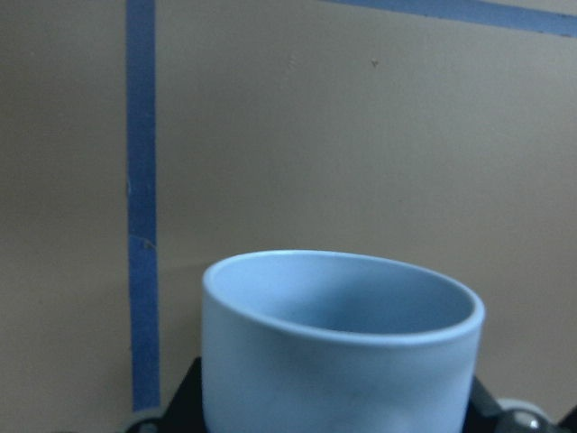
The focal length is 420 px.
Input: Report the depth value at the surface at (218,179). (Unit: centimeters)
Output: Somewhere near 15.9 cm.
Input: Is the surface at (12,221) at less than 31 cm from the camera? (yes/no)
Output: Yes
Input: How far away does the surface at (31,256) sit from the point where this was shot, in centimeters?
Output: The camera is 14.3 cm from the surface at (31,256).
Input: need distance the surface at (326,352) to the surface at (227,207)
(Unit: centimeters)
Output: Looks like 8.0 cm.
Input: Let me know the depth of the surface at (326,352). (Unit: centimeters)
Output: Estimated at 9.7 cm.
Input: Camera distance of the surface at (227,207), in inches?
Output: It's about 6.3 in away.
